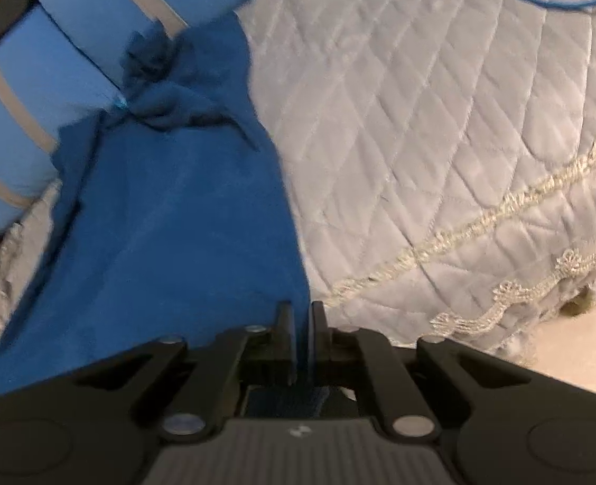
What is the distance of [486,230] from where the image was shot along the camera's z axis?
0.831ft

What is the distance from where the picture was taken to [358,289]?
300mm

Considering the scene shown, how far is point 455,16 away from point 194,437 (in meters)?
0.39

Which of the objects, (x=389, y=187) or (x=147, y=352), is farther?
(x=389, y=187)

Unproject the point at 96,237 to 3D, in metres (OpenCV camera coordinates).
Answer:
(-0.295, -0.005, 0.524)

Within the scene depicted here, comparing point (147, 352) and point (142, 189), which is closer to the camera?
point (147, 352)

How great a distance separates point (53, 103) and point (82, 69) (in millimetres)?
95

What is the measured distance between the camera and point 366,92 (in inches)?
13.40

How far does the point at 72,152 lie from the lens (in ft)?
2.09

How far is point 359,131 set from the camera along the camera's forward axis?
1.078ft

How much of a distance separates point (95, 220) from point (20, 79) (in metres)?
0.40

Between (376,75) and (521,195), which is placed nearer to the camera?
(521,195)

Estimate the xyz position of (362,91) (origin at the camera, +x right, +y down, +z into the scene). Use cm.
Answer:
(6.0, -13.9, 34.4)

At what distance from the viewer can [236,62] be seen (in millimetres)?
484

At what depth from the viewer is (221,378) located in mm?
72

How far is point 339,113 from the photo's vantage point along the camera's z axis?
1.147 feet

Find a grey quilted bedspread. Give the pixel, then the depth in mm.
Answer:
[484,113], 266 mm

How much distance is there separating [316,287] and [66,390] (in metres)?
0.26
